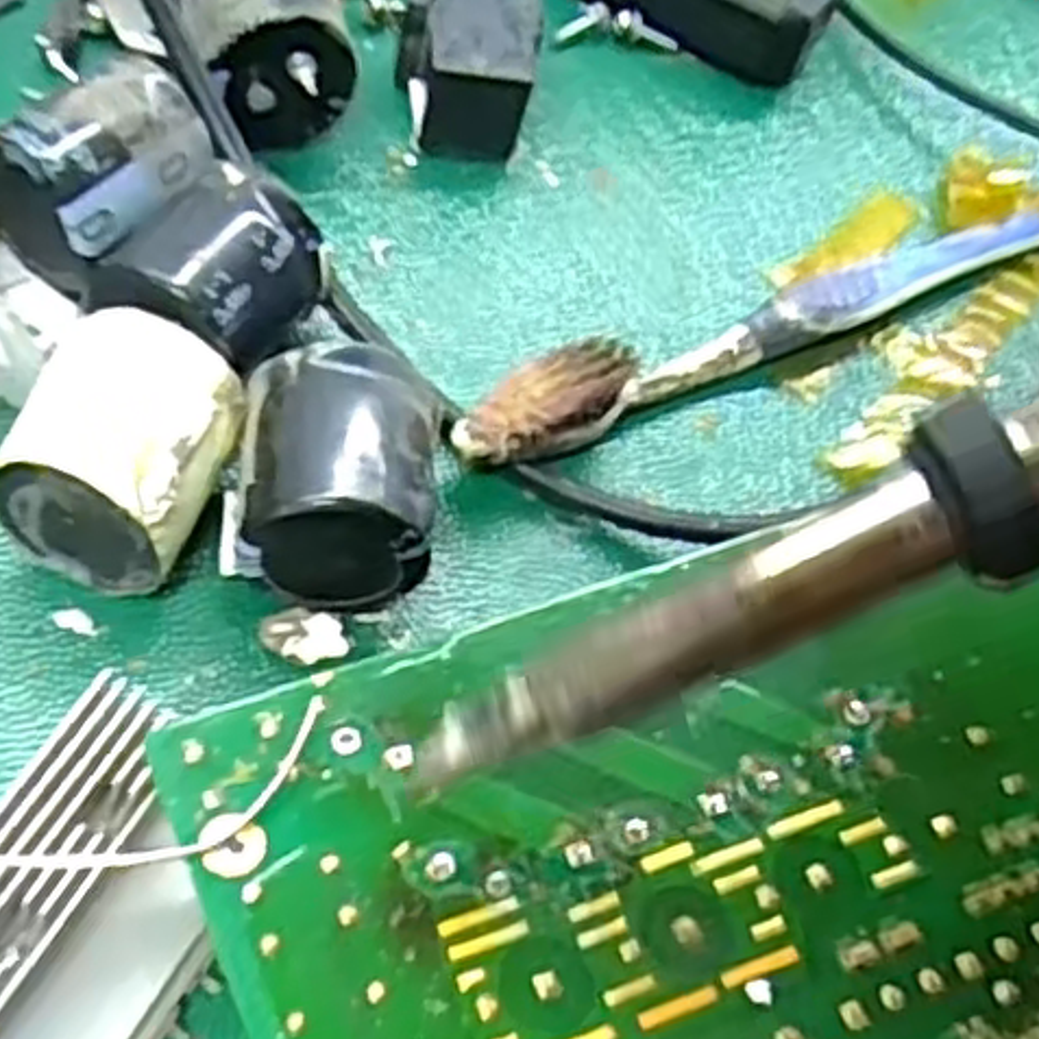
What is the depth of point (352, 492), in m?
0.20
